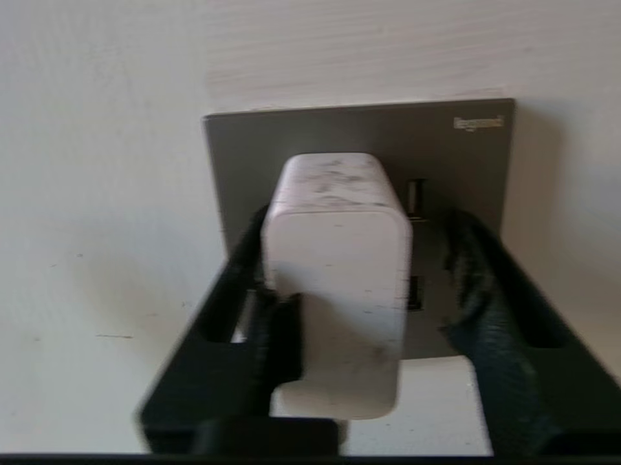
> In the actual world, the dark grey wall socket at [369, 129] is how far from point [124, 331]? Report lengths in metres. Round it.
The vector from the dark grey wall socket at [369, 129] to point [124, 331] has a length of 0.12 m.
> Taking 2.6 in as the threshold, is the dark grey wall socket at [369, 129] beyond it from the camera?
yes
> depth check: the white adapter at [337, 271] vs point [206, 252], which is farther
Comparing point [206, 252] and the white adapter at [337, 271], the more distant object is point [206, 252].
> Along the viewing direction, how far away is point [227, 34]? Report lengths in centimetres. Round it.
The estimated depth of point [227, 34] from the camera is 12 cm.
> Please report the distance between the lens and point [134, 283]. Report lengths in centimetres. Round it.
From the lens, point [134, 283] is about 16 cm away.
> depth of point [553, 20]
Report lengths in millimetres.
The z-distance from the camera to point [553, 20] is 115 mm.
